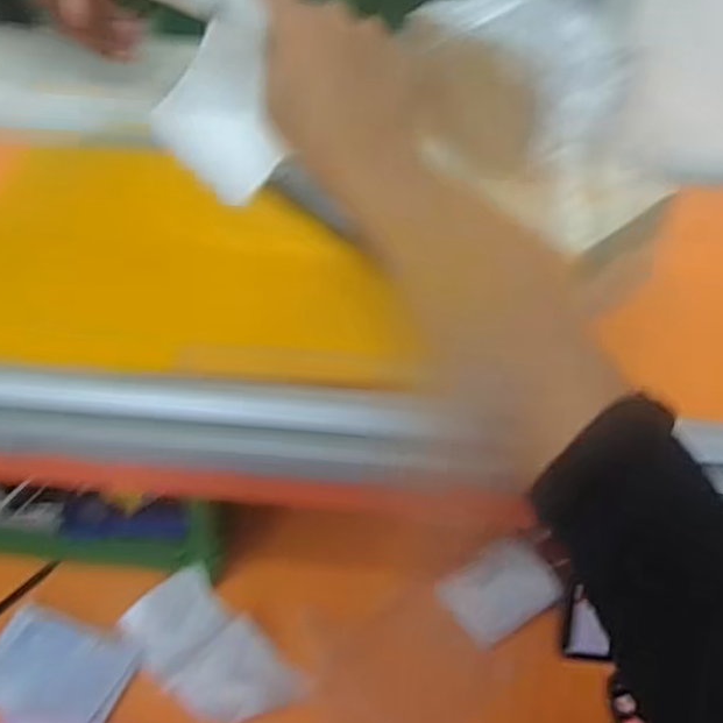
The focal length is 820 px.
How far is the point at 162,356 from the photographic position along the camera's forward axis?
59.8cm

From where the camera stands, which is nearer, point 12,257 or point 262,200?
point 12,257

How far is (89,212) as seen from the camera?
1.746ft

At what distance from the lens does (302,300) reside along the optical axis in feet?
2.057

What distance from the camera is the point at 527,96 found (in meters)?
0.450

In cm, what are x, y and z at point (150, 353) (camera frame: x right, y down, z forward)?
(-15.4, -0.6, 59.2)

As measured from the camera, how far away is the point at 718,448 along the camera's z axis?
65.3 centimetres

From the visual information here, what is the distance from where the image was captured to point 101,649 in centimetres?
67.5

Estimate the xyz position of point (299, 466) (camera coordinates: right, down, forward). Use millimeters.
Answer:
(-52, 87, 681)

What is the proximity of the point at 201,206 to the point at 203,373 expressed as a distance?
12.8cm

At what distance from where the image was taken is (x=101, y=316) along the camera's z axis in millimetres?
561

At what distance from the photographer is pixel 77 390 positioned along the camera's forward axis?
1.867ft

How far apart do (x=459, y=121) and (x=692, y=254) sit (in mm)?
264

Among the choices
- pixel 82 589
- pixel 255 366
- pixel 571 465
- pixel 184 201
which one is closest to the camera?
pixel 571 465

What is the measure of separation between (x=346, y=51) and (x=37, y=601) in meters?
0.569

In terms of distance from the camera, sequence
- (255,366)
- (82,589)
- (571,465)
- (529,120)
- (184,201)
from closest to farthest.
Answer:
1. (571,465)
2. (529,120)
3. (184,201)
4. (255,366)
5. (82,589)

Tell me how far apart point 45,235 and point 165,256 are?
0.275 ft

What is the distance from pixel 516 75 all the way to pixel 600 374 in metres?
0.285

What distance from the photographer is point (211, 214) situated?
0.577m

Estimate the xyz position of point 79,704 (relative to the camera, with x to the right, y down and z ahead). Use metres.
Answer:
(-0.219, 0.266, 0.636)

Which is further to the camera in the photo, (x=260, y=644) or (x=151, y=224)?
(x=260, y=644)

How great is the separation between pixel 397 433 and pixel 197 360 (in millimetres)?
178
